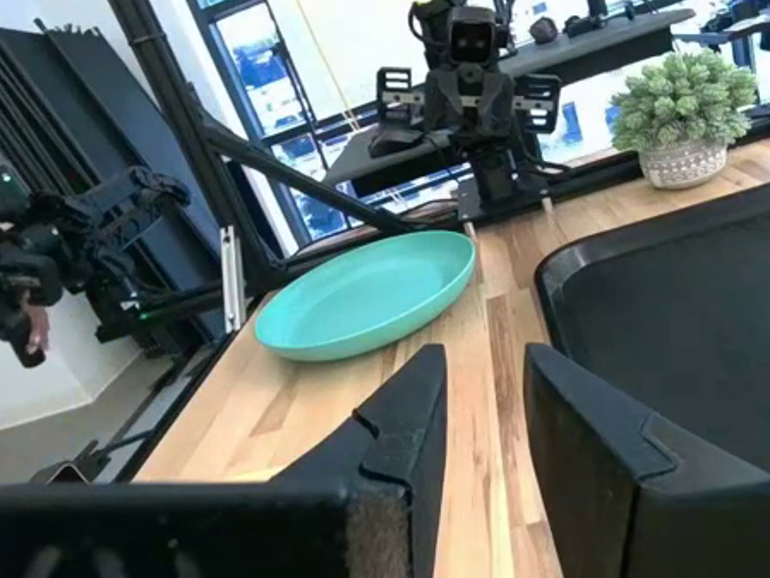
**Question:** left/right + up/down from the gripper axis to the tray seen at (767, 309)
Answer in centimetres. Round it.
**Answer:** 22 to the right; 11 down

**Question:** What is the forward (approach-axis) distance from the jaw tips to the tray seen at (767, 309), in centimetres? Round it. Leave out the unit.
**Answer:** 26

